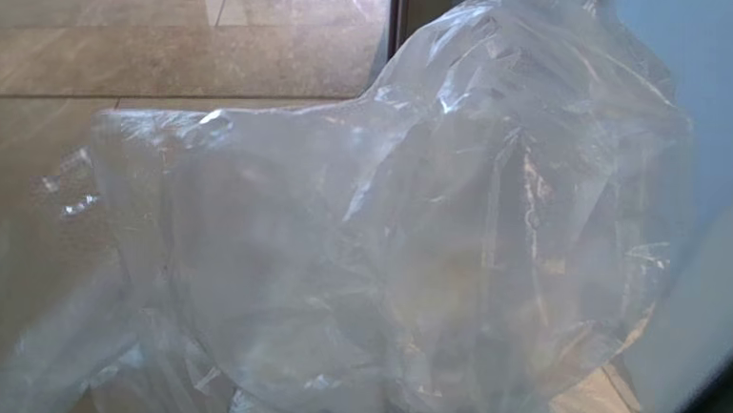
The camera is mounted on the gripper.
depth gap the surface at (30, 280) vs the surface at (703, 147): 17.3 in
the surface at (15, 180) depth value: 40.1 in
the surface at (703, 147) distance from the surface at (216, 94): 36.5 in
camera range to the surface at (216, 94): 46.8 in
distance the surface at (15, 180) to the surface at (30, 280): 9.0 in
